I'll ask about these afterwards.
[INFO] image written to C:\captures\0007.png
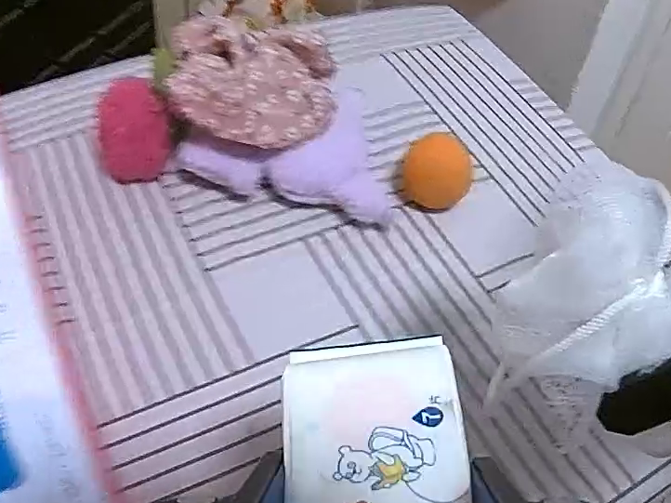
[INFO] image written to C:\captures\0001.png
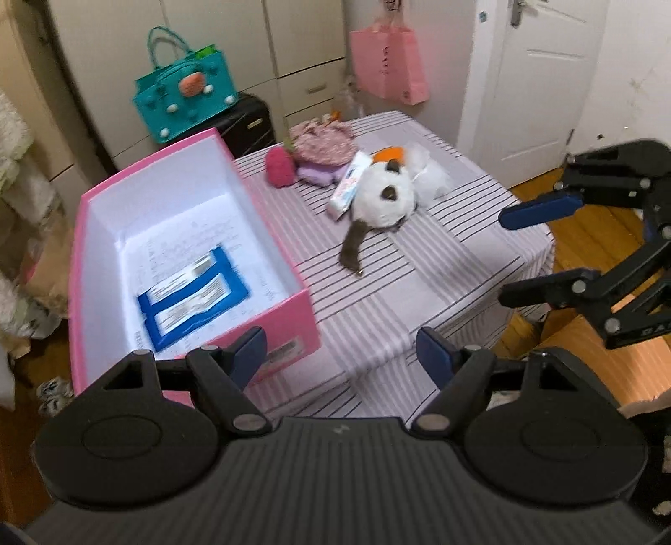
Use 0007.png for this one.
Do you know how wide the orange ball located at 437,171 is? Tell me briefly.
Roughly 1.6 in.

